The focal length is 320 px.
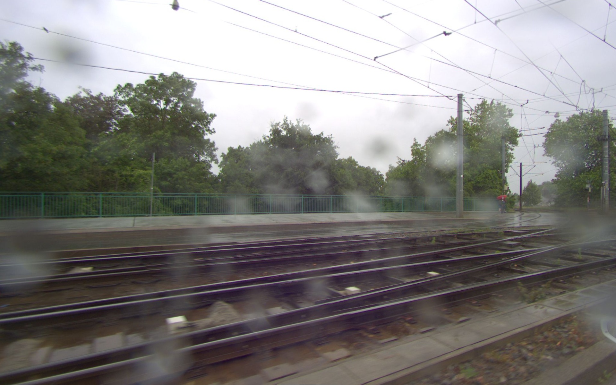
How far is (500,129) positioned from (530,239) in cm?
3555

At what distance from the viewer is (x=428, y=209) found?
28604 mm

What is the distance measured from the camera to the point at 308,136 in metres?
49.9

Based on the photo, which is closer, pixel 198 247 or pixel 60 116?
pixel 198 247

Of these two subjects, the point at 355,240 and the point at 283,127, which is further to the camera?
the point at 283,127

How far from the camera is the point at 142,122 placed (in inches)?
1280

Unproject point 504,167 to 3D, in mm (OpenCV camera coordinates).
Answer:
(24170, -3245, 39330)

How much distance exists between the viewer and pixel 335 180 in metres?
46.8

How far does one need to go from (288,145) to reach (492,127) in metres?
29.1

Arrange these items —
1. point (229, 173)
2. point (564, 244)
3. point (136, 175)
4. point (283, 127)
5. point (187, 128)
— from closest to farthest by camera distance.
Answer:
point (564, 244) → point (136, 175) → point (187, 128) → point (229, 173) → point (283, 127)

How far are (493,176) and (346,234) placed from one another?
32.5 m

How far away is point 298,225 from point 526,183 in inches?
3172

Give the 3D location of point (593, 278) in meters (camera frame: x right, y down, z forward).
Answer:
(5.17, 1.47, 5.78)

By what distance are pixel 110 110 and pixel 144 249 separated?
94.9ft

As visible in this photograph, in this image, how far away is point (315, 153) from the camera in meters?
51.0

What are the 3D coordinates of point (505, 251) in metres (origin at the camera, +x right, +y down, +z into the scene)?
(4.71, 1.31, 7.63)

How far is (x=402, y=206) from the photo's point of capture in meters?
29.0

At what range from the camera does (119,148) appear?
27358 millimetres

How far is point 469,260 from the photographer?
22.9 ft

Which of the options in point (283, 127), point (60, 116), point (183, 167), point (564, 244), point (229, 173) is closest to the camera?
point (564, 244)

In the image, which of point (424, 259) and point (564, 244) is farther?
point (564, 244)

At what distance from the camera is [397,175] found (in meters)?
28.0

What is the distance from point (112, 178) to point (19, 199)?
256 inches
